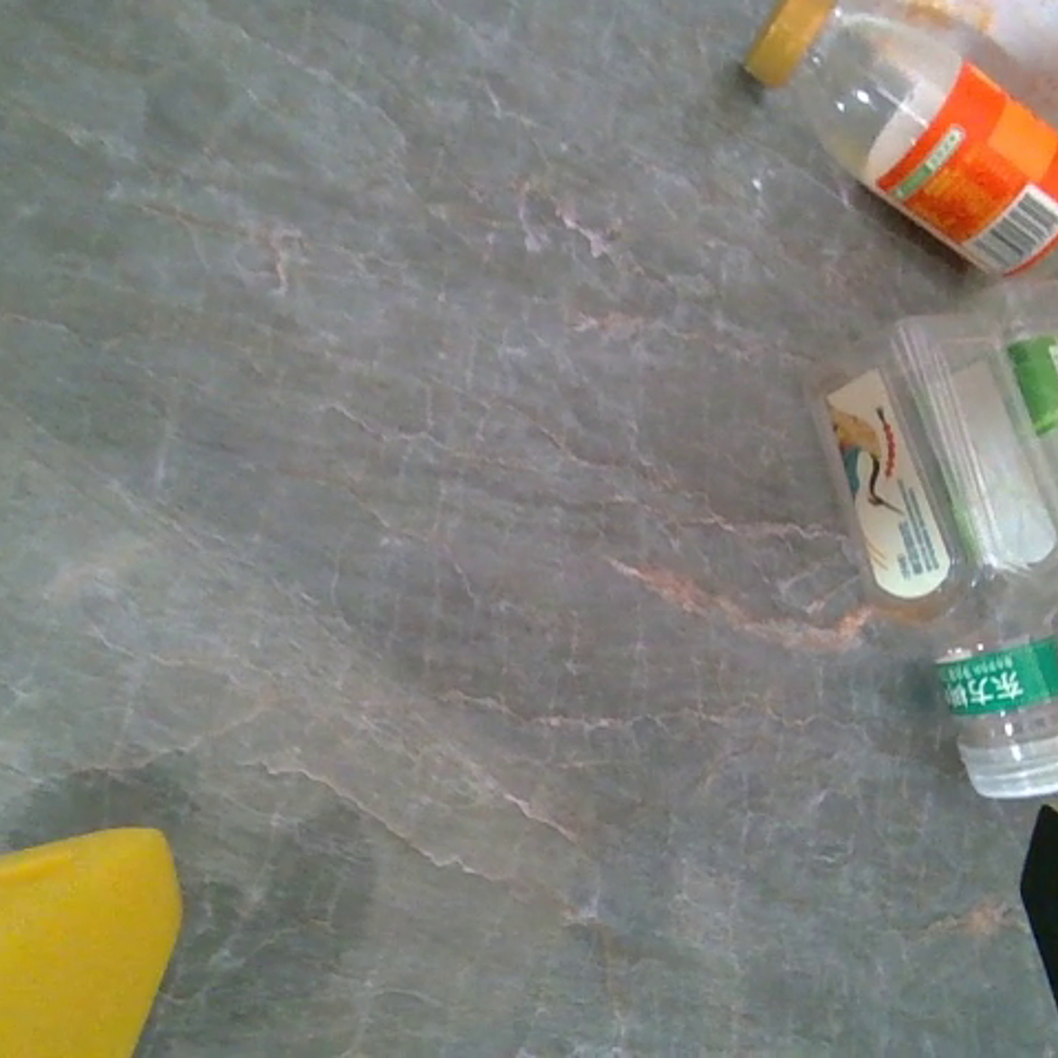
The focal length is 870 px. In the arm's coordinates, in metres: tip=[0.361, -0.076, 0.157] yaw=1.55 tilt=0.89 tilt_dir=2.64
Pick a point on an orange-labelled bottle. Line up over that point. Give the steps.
Orange-labelled bottle: pixel (951, 148)
Spot straight below the gripper: (314, 830)
Error right in the picture ≈ 0.212 m
Error up in the picture ≈ 0.250 m
Picture right, in the arm's axes = (cos(yaw), sin(yaw)) = (cos(1.55), sin(1.55)) = (0.021, 1.000)
Picture up, in the arm's axes = (-sin(yaw), cos(yaw)) = (-1.000, 0.021)
Move = error right × picture right + error up × picture up = 0.212 × (0.021, 1.000) + 0.250 × (-1.000, 0.021) = (-0.246, 0.217) m
Goal = tip + move = (0.361, -0.076) + (-0.246, 0.217) = (0.115, 0.141) m
Length of the move = √((-0.246)² + 0.217²) = 0.328 m
Lined up already (within 0.02 m)? 0.328 ≥ 0.02, so no
